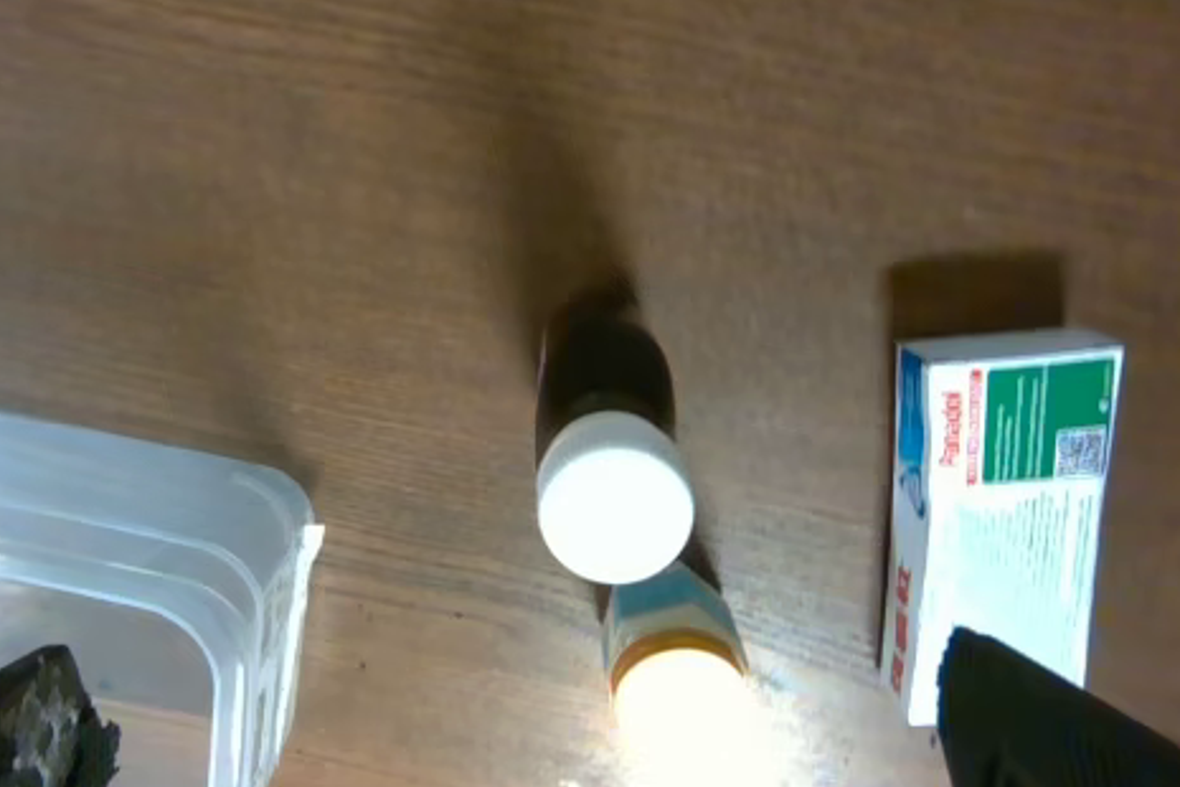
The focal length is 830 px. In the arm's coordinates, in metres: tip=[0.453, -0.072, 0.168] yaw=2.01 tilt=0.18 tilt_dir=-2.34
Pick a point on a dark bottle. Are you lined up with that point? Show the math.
Dark bottle: at (615, 483)
Spot straight below the gripper: (518, 356)
Error right in the image ≈ 0.021 m
Error up in the image ≈ 0.001 m
Image right, in the arm's axes = (cos(yaw), sin(yaw)) = (cos(2.01), sin(2.01)) = (-0.425, 0.905)
Image up, in the arm's axes = (-sin(yaw), cos(yaw)) = (-0.905, -0.425)
Move = error right · image right + error up · image up = 0.021 · (-0.425, 0.905) + 0.001 · (-0.905, -0.425) = (-0.010, 0.019) m
Goal = tip + move = (0.453, -0.072) + (-0.010, 0.019) = (0.443, -0.053) m
Distance to move = √((-0.010)² + 0.019²) = 0.021 m
Lined up (within 0.02 m)? 0.021 ≥ 0.02, so no
